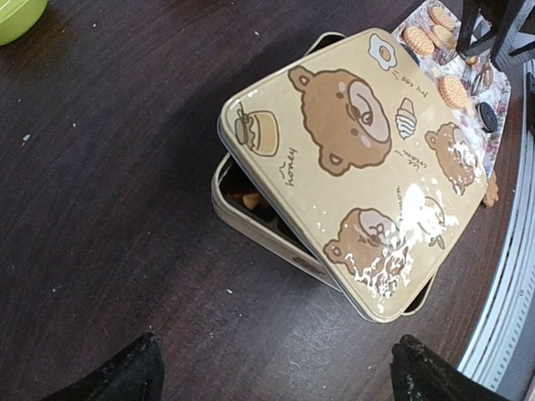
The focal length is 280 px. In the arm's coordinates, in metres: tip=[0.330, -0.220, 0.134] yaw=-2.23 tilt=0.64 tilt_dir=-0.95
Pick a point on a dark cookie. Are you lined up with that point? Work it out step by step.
Dark cookie: pixel (487, 114)
Where the gripper would land if lowered straight down: (244, 303)
Error right in the image ≈ 0.329 m
Error up in the image ≈ 0.224 m
Image right, in the arm's axes = (cos(yaw), sin(yaw)) = (cos(-2.23), sin(-2.23)) = (-0.612, -0.790)
Image up, in the arm's axes = (-sin(yaw), cos(yaw)) = (0.790, -0.612)
Move = error right · image right + error up · image up = 0.329 · (-0.612, -0.790) + 0.224 · (0.790, -0.612) = (-0.024, -0.397) m
Target = tip + move = (0.330, -0.220) + (-0.024, -0.397) = (0.306, -0.617) m
Distance to move = √((-0.024)² + (-0.397)²) = 0.398 m
Lined up (within 0.02 m)? 0.398 ≥ 0.02, so no
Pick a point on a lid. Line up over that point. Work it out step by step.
Lid: pixel (349, 141)
Where the gripper would land if lowered straight down: (244, 303)
Error right in the image ≈ 0.063 m
Error up in the image ≈ 0.115 m
Image right, in the arm's axes = (cos(yaw), sin(yaw)) = (cos(-2.23), sin(-2.23)) = (-0.612, -0.790)
Image up, in the arm's axes = (-sin(yaw), cos(yaw)) = (0.790, -0.612)
Move = error right · image right + error up · image up = 0.063 · (-0.612, -0.790) + 0.115 · (0.790, -0.612) = (0.052, -0.120) m
Target = tip + move = (0.330, -0.220) + (0.052, -0.120) = (0.382, -0.340) m
Distance to move = √(0.052² + (-0.120)²) = 0.131 m
Already lined up (within 0.02 m)? 0.131 ≥ 0.02, so no
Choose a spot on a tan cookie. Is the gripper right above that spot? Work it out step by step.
Tan cookie: pixel (415, 37)
Where the gripper would land if lowered straight down: (244, 303)
Error right in the image ≈ 0.209 m
Error up in the image ≈ 0.315 m
Image right, in the arm's axes = (cos(yaw), sin(yaw)) = (cos(-2.23), sin(-2.23)) = (-0.612, -0.790)
Image up, in the arm's axes = (-sin(yaw), cos(yaw)) = (0.790, -0.612)
Move = error right · image right + error up · image up = 0.209 · (-0.612, -0.790) + 0.315 · (0.790, -0.612) = (0.121, -0.358) m
Target = tip + move = (0.330, -0.220) + (0.121, -0.358) = (0.451, -0.578) m
Distance to move = √(0.121² + (-0.358)²) = 0.378 m
Lined up (within 0.02 m)? 0.378 ≥ 0.02, so no
